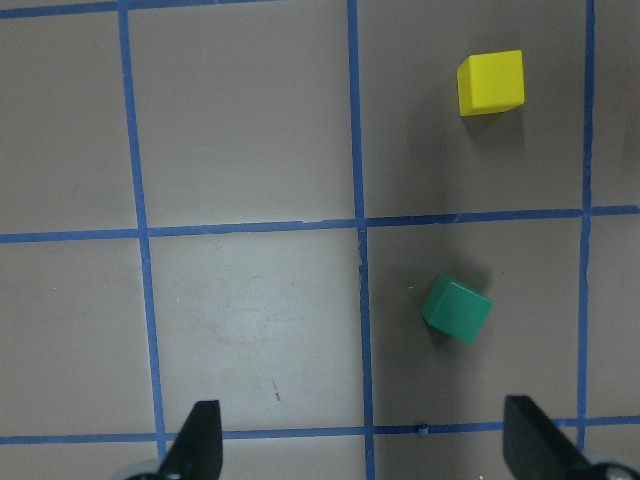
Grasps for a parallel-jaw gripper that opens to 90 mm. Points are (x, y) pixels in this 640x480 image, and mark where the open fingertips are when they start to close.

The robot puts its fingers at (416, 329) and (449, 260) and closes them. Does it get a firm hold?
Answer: Yes

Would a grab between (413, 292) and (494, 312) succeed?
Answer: Yes

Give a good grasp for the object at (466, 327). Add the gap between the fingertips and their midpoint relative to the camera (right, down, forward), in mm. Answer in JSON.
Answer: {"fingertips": [[423, 284], [483, 327]], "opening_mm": 80, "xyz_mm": [137, 71, 492]}

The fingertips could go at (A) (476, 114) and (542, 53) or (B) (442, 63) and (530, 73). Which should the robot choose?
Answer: B

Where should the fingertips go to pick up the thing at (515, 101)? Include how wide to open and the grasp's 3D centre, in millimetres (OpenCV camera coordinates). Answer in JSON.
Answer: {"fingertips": [[471, 43], [493, 130]], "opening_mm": 88, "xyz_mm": [159, -153, 464]}

